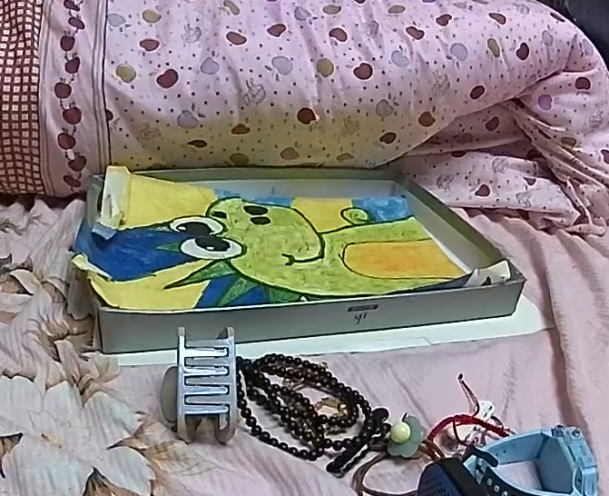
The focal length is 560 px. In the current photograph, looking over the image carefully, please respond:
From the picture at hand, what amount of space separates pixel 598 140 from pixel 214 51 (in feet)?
1.52

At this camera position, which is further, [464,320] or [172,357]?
[464,320]

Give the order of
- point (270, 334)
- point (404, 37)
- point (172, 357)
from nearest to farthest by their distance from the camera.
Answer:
point (172, 357), point (270, 334), point (404, 37)

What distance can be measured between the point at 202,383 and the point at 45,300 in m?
0.15

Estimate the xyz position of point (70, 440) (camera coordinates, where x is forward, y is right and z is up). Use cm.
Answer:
(26.6, -12.3, -10.3)

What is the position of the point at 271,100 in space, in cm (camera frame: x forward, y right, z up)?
(51.8, -2.7, 14.0)

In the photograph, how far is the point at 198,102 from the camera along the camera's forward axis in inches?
19.79

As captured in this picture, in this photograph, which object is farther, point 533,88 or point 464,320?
point 533,88

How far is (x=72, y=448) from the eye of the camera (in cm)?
26.0

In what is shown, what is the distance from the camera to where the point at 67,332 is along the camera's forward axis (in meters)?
0.34

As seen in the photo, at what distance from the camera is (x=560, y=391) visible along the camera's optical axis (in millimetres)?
364

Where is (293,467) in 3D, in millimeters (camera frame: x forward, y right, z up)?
(272, -3, -112)

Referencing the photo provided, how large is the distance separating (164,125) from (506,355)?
0.36 metres

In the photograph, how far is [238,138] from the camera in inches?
21.45

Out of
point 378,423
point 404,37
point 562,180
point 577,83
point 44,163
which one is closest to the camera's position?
point 378,423

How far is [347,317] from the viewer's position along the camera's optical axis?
390 millimetres

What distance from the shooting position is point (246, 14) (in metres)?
0.53

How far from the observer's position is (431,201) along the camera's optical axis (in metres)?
0.59

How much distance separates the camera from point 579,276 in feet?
1.72

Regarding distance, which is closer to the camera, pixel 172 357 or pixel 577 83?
pixel 172 357

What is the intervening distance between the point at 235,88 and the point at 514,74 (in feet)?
1.01

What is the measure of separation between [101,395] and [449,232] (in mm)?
389

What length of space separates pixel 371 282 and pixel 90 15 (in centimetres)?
37.0
